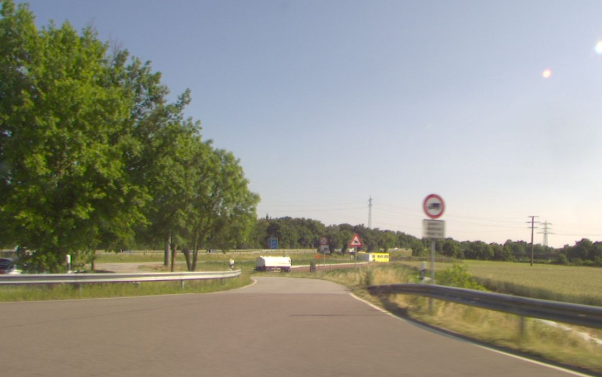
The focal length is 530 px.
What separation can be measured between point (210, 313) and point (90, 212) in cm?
1087

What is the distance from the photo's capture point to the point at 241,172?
123 ft

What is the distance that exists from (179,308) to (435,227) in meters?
6.83

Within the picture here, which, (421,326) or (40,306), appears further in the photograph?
(40,306)

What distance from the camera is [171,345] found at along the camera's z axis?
8124 millimetres

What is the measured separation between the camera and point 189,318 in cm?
1145

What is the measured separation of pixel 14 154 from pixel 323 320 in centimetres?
1285

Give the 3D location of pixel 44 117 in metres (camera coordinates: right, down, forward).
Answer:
(-8.48, -2.19, 18.45)

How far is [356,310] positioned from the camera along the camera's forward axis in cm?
1327

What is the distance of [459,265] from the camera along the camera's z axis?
835 inches

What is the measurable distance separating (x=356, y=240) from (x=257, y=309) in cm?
1703

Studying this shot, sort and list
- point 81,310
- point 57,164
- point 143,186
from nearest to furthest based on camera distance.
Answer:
point 81,310 < point 57,164 < point 143,186

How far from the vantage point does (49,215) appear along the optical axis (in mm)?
20968

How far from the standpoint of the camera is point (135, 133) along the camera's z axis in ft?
71.6

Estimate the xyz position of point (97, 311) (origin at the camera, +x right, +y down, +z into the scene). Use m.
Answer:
(-4.95, 2.90, 12.99)

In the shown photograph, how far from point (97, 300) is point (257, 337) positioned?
9030mm

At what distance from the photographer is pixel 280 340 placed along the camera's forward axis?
8641 mm

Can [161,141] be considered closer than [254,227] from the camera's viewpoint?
Yes

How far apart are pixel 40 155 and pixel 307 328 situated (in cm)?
1170

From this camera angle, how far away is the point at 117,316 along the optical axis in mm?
11850

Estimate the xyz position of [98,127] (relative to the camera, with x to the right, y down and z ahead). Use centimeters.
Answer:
(-767, -218, 2092)

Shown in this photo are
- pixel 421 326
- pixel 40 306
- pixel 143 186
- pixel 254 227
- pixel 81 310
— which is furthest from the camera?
pixel 254 227

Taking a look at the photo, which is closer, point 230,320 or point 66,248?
point 230,320
